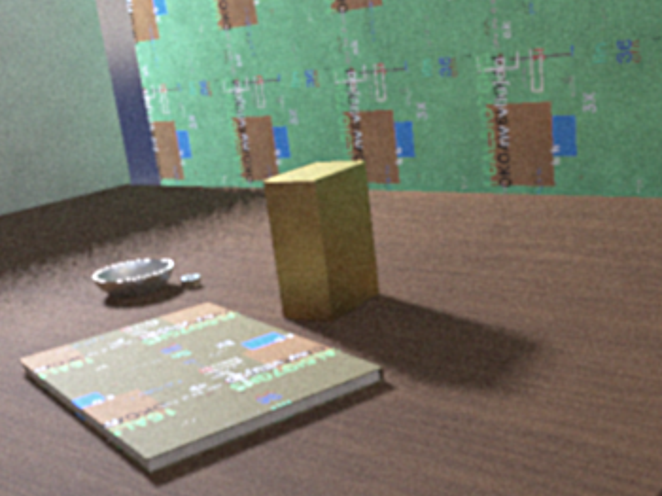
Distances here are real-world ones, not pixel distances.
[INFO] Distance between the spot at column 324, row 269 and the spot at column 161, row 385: 16.0 cm
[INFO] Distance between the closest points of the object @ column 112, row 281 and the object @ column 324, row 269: 16.3 cm
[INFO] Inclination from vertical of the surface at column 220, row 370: 90°
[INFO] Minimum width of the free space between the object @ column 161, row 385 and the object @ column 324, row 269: 2.9 cm
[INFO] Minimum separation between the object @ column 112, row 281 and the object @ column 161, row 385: 9.6 cm
